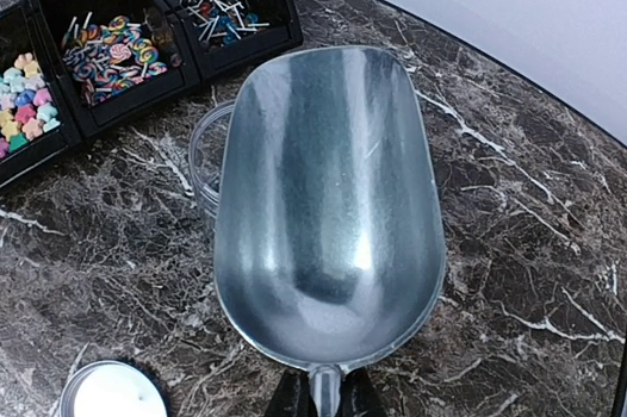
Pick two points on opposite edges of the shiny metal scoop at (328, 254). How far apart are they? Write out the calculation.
True span ≈ 6.0 cm
Endpoints: (215, 272), (442, 237)
Span in the image = √((442 - 215)² + (272 - 237)²) = 230 px
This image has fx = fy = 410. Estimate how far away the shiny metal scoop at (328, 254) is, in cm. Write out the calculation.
Distance = focal length × true span / span in the image = 410 × 6.0 / 230 = 10.7 cm
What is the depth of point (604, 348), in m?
0.34
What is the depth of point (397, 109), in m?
0.12
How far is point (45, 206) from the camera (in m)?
0.31
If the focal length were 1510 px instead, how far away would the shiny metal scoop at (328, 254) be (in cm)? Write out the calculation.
Distance = focal length × true span / span in the image = 1510 × 6.0 / 230 = 39.4 cm
